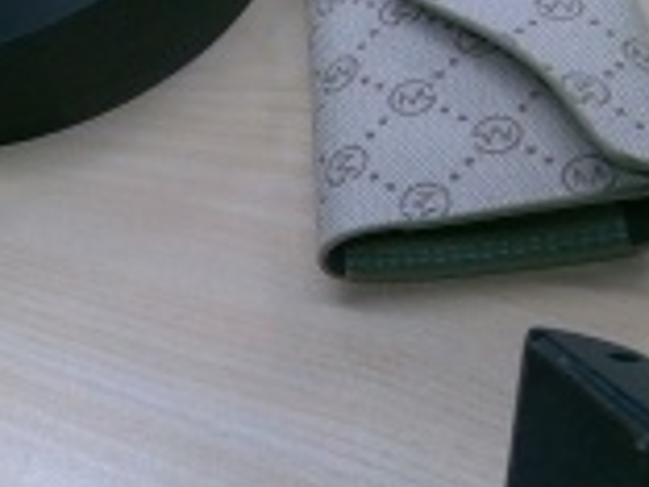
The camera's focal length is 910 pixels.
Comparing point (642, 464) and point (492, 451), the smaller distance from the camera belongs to point (642, 464).
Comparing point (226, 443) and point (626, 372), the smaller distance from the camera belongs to point (626, 372).
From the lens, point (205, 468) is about 16.0 cm away.
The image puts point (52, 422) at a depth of 16.9 cm.
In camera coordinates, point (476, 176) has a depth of 16.9 cm.
